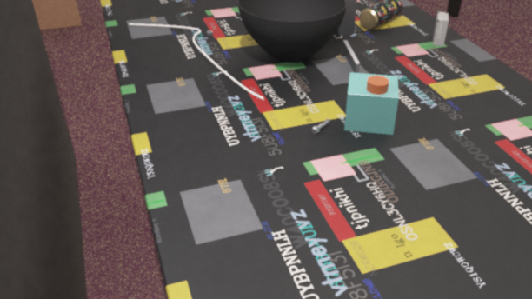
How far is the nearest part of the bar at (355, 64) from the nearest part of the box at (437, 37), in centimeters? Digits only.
21
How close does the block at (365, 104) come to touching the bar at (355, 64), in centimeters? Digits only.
14
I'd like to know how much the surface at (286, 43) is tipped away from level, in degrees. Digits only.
63
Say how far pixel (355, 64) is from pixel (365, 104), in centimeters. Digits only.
23
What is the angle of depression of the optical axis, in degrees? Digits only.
35
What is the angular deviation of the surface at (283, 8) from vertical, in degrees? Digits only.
27
